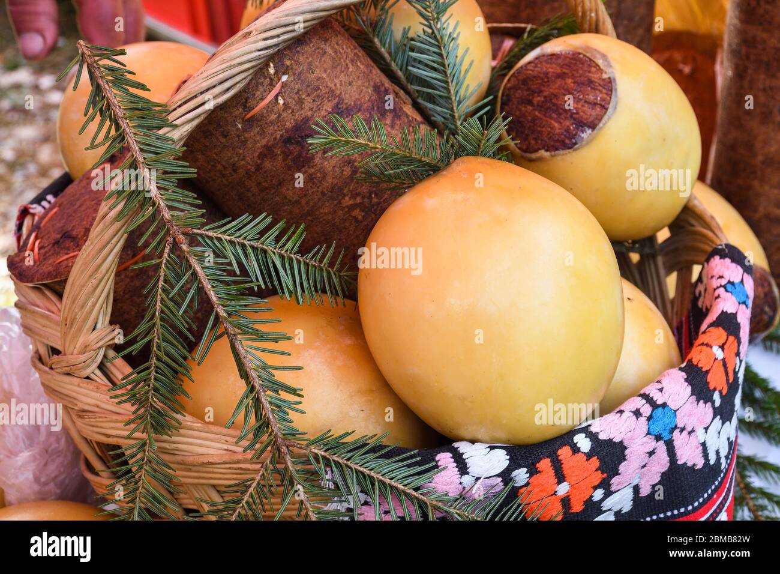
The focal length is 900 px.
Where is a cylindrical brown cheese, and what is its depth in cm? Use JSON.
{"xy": [282, 146], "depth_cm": 45.3}
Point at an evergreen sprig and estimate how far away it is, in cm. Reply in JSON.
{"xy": [246, 334], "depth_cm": 38.1}
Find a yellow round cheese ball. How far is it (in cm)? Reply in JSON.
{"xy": [491, 302], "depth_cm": 37.9}
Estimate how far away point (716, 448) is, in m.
0.435
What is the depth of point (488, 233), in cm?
38.7
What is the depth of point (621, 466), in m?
0.401
